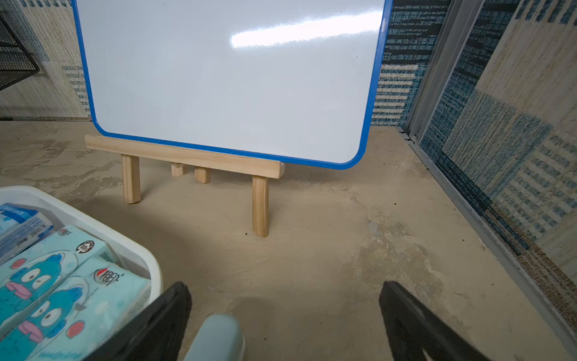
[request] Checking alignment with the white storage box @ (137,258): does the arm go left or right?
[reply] Left.
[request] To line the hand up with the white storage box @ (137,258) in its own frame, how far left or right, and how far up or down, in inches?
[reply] 4.4 in to the left and 1.2 in down.
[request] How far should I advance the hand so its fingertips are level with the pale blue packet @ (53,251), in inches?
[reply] 2.2 in.
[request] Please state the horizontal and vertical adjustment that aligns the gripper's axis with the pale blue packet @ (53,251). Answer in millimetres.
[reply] 186 mm to the left and 32 mm down.
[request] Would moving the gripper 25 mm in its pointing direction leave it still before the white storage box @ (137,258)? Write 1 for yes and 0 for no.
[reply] 1
